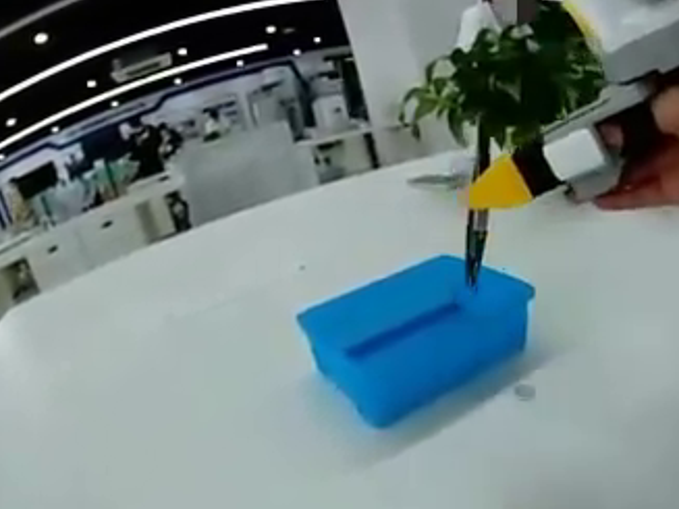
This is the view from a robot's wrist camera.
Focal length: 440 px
Now find how far the point at (403, 86) is from the potted plant @ (511, 79). I need it in cm. No need to be exact. Leave out the unit.
268
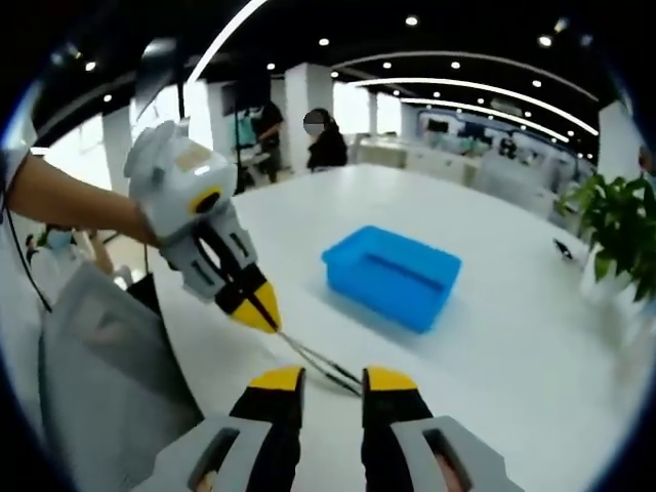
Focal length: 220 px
Now find how far the tweezers @ (319, 362) is from the container @ (395, 272). I need it in cm. No need to be exact. Leave out the unit.
19
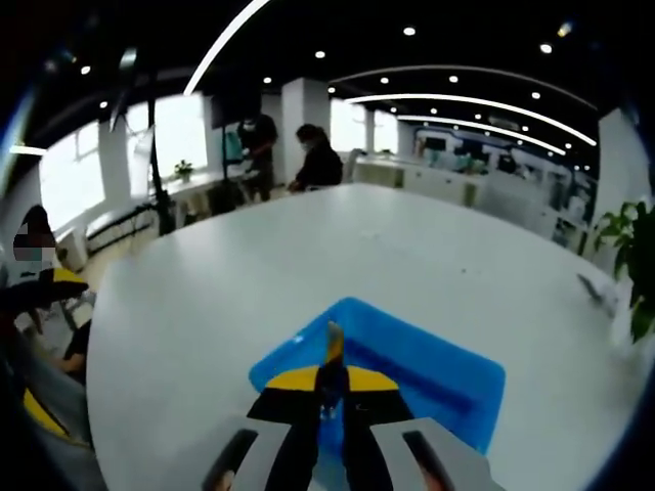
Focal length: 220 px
Now find how far the container @ (430, 368) is from the point at (340, 289). I need it in cm. No need to be exact. Leave out the unit.
17
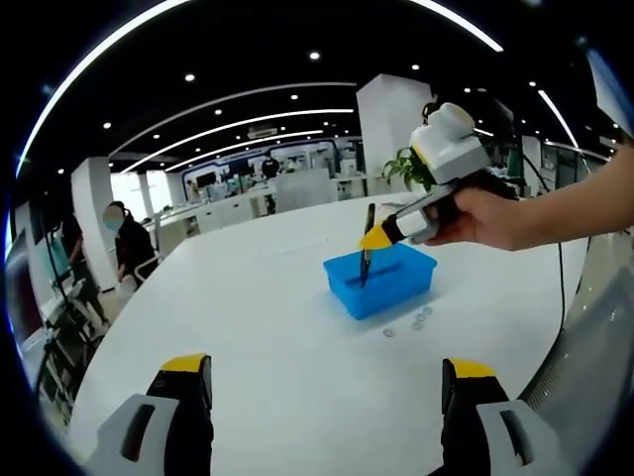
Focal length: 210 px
Now find how far the tweezers @ (366, 253) is from the point at (399, 138). I need it in cm. No need to be exact. Leave out the unit.
305
